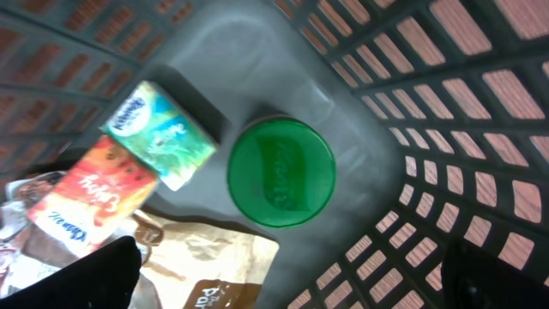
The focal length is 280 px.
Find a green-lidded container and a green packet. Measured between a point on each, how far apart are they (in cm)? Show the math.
Green-lidded container: at (280, 174), depth ≈ 16.2 cm
Green packet: at (149, 125), depth ≈ 20.6 cm
Offset across the image ≈ 10.2 cm
Depth offset = 20.6 - 16.2 = 4.4 cm
Total distance = √(offset across the image² + depth offset²) = √(10.2² + 4.4²) = 11.1 cm
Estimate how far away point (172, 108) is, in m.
0.21
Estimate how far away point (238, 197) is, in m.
0.16
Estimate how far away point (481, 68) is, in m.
0.11
